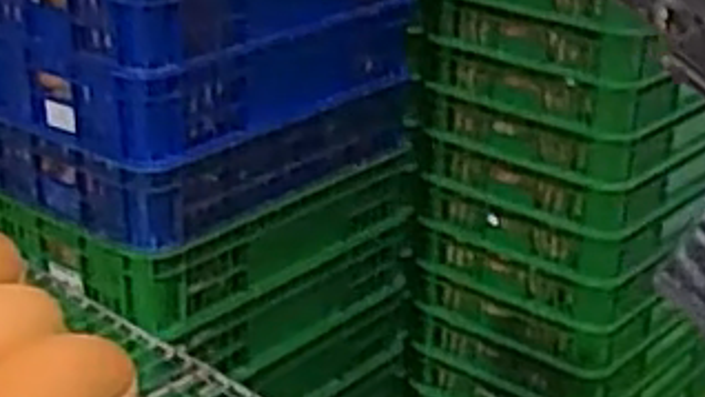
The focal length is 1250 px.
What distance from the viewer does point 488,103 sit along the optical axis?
2.10 meters

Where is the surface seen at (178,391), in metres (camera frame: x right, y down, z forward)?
(-0.143, 0.158, 1.051)

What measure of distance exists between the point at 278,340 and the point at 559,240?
50.1 centimetres

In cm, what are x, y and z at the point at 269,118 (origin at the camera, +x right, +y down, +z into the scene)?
(-12.2, -11.8, 185.7)

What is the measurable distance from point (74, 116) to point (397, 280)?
0.75m

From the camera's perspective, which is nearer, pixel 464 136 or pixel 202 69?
pixel 202 69

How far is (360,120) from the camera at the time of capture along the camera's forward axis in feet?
6.70

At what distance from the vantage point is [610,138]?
2002 millimetres

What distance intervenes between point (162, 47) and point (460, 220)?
755 millimetres

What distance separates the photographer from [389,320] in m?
2.28

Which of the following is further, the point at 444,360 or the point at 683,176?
the point at 444,360

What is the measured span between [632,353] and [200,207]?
2.648 feet

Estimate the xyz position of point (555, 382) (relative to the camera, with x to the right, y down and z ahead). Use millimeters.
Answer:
(354, 321, 2189)

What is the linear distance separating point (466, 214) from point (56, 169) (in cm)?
74.4

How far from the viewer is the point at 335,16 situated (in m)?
1.92

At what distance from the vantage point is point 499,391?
7.462 feet

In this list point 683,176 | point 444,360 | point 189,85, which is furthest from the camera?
point 444,360

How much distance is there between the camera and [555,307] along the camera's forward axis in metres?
2.17

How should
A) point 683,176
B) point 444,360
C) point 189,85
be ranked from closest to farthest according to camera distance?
point 189,85 < point 683,176 < point 444,360

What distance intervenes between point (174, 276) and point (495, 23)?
2.231 ft

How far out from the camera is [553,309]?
2169mm

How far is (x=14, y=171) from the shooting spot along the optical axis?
1871mm

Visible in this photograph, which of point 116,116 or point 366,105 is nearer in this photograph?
point 116,116
